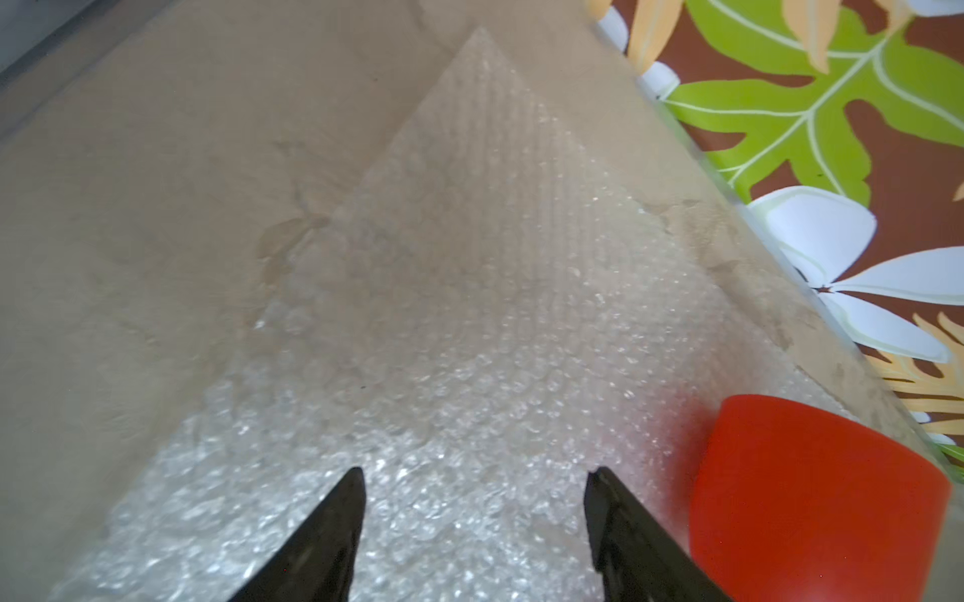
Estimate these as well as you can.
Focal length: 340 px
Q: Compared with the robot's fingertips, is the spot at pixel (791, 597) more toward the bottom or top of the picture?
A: bottom
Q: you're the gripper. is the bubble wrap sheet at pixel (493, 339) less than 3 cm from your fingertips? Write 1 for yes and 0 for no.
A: 0
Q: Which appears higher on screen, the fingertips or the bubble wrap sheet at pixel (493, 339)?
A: the bubble wrap sheet at pixel (493, 339)
